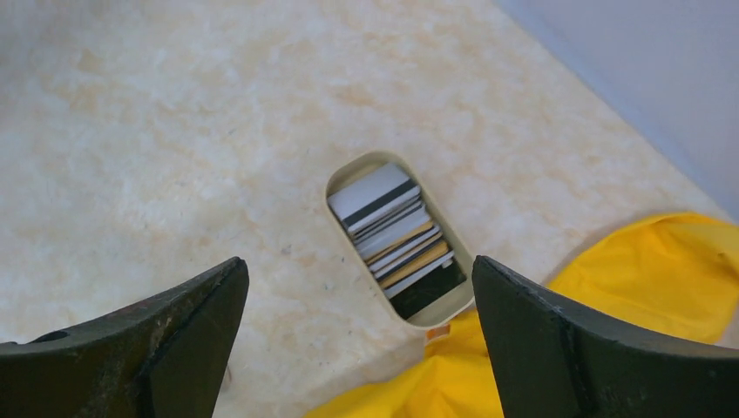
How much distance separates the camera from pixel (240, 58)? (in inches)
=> 18 in
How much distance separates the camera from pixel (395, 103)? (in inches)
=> 18 in
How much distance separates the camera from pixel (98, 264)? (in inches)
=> 15 in
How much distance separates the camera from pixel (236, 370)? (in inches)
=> 15 in
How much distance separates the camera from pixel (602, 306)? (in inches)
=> 16 in
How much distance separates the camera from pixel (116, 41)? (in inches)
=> 18 in
